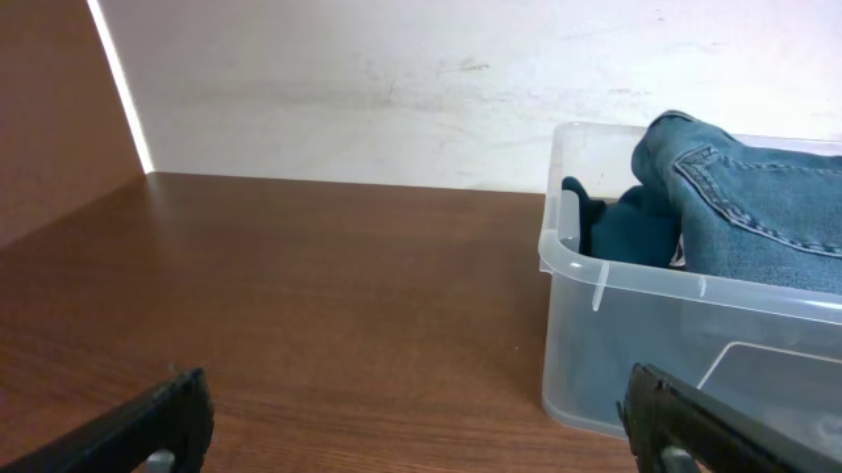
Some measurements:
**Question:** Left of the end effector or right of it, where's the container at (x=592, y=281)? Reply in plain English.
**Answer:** The answer is right.

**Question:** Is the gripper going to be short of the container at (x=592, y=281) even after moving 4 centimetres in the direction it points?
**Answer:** Yep

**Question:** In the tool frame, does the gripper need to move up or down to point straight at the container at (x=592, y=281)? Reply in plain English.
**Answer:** Shift down.

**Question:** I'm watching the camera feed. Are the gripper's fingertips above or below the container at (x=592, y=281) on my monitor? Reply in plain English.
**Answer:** The gripper's fingertips appear below the container at (x=592, y=281) in the photo.

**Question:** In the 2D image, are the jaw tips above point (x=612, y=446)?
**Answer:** Yep.

